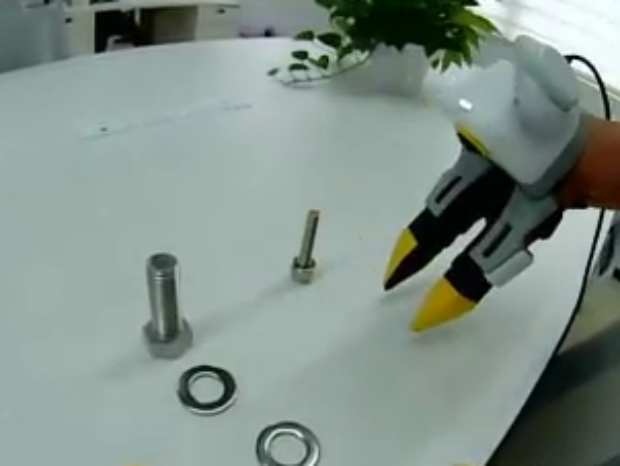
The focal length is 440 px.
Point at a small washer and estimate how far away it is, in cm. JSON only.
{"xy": [198, 372], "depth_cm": 26.8}
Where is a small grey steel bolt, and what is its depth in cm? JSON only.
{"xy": [167, 335], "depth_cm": 26.8}
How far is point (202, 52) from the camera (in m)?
1.02
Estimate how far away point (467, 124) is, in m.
0.21
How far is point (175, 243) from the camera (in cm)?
36.7
